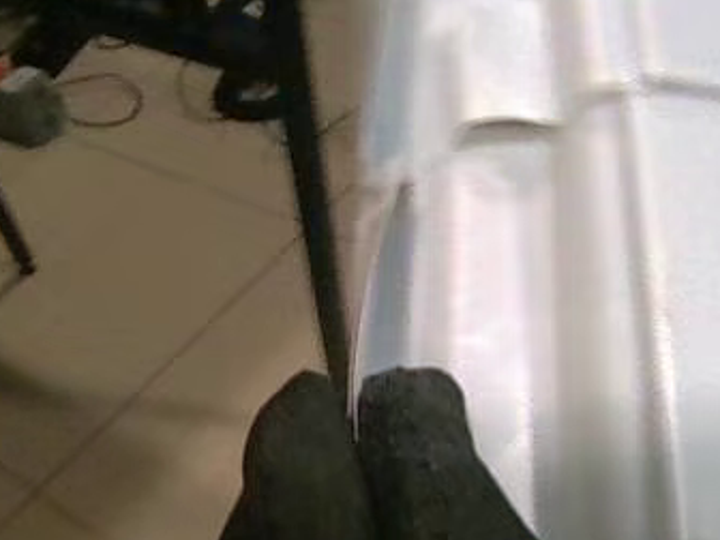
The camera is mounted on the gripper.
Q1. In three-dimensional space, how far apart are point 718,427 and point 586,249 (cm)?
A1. 2.9

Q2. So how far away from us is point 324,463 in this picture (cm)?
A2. 7.2

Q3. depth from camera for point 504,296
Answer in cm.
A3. 11.7

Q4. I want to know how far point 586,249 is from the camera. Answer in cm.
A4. 11.7

